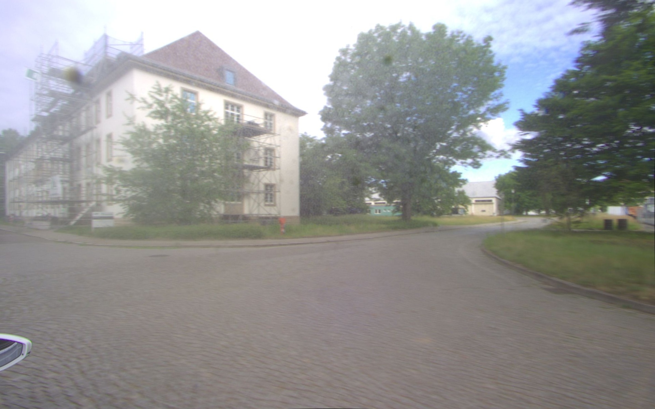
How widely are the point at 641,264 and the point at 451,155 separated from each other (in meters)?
24.3

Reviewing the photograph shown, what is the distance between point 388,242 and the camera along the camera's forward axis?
54.0 feet

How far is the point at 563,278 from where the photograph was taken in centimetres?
767

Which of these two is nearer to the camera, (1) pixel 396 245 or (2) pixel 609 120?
(1) pixel 396 245

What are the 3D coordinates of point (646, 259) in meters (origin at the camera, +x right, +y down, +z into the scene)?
(8.40, 1.25, 8.83)

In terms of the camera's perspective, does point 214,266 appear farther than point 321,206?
No

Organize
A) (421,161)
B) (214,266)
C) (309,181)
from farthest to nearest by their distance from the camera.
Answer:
(309,181) → (421,161) → (214,266)

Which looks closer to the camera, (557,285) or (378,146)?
(557,285)

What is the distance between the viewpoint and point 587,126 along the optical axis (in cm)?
1549

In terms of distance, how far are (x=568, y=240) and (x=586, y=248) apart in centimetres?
330

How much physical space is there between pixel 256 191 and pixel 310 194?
13832mm

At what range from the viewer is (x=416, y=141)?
1161 inches

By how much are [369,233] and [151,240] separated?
1363 cm

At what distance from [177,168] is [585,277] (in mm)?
20864

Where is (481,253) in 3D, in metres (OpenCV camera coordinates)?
(6.24, 1.67, 13.61)

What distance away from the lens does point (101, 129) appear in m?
29.7

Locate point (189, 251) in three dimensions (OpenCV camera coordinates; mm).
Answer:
(-5539, 1577, 13421)

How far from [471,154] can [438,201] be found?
93.6 ft

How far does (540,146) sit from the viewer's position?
23020mm

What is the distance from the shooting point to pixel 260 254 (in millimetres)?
12244

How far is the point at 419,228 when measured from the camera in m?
29.8

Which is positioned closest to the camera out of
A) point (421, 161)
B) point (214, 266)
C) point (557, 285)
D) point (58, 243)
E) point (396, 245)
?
point (557, 285)

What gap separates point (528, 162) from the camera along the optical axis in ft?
69.1
